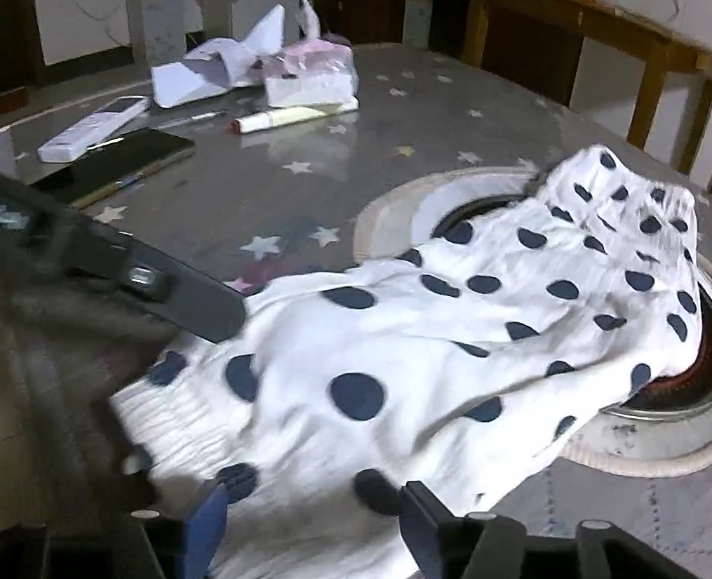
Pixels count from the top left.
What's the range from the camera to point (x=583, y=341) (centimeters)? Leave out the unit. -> 27.4
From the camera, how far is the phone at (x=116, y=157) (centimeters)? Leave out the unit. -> 42.5
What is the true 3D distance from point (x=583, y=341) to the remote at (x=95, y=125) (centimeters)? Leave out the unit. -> 48.1
